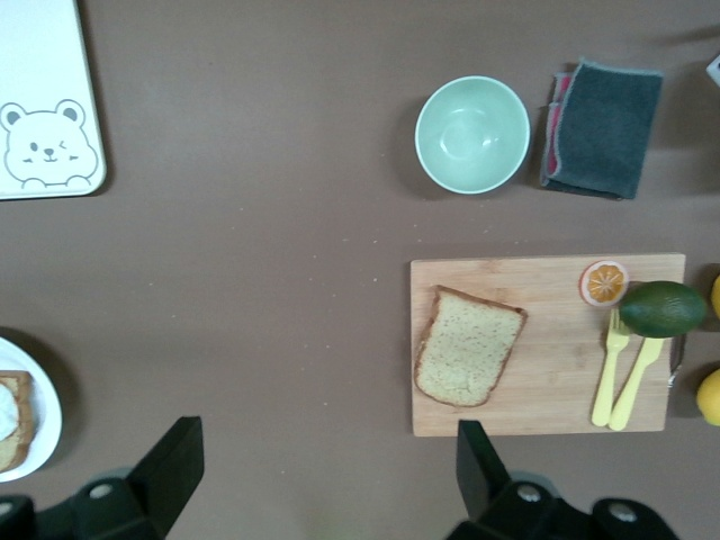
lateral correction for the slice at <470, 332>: right
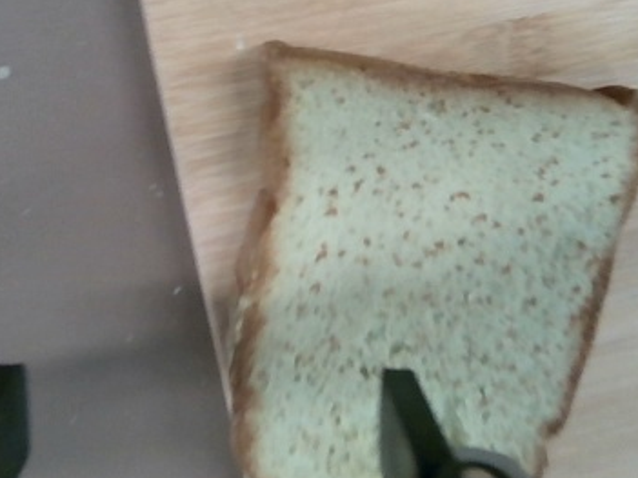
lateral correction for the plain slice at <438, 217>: right
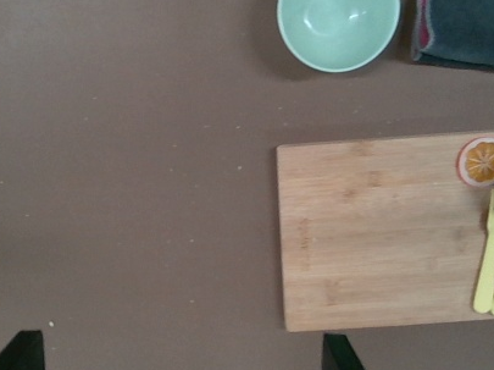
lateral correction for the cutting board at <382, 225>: right
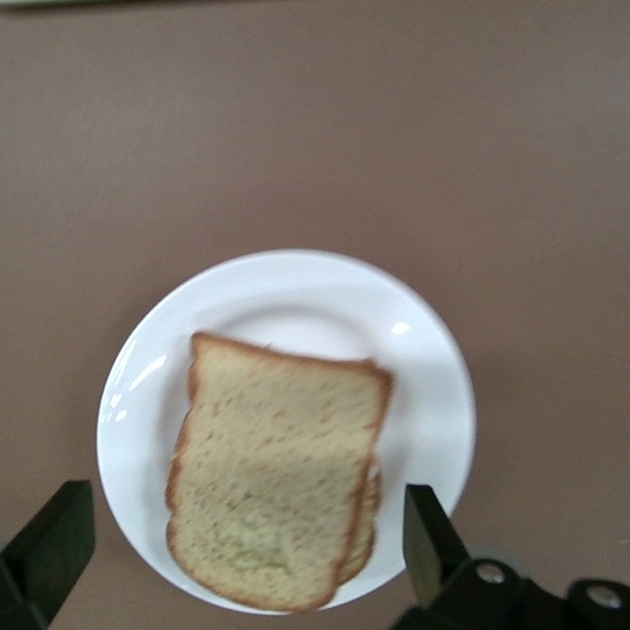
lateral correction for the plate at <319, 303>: right
